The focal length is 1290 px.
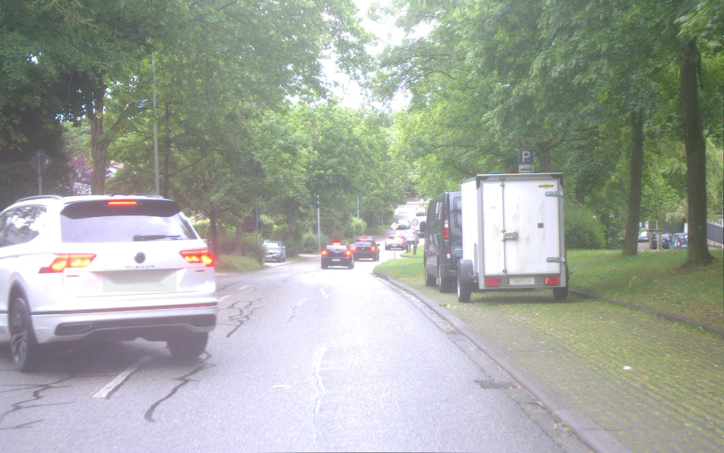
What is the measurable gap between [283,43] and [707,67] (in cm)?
1144

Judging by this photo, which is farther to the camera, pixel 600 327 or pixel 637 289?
pixel 637 289

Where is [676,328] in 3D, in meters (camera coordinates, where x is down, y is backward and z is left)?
(1.26, -15.33, -3.76)

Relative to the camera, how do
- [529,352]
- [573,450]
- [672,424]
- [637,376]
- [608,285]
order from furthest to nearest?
[608,285], [529,352], [637,376], [672,424], [573,450]

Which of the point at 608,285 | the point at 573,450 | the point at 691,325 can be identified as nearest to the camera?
the point at 573,450

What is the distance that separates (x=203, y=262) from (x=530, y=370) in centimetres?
318

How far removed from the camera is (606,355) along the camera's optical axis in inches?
510

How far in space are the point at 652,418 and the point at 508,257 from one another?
37.0 feet

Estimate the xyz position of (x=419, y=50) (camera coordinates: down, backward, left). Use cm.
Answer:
(-582, -4423, -203)

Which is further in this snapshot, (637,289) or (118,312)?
(637,289)

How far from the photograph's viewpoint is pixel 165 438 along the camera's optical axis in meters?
8.52

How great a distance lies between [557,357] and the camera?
12.9 metres

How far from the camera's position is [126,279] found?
11188mm

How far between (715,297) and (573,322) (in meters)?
2.17

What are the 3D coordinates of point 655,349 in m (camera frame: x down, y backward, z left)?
(1.29, -13.19, -3.02)

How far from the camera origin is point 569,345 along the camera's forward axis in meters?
13.9

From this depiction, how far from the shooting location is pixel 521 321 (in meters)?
16.9

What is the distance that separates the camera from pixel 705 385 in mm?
10594

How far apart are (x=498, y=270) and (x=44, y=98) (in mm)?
15224

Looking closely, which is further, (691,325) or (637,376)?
(691,325)

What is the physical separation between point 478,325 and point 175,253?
6031 millimetres

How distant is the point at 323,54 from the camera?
30103 mm

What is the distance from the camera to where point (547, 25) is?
15216 mm
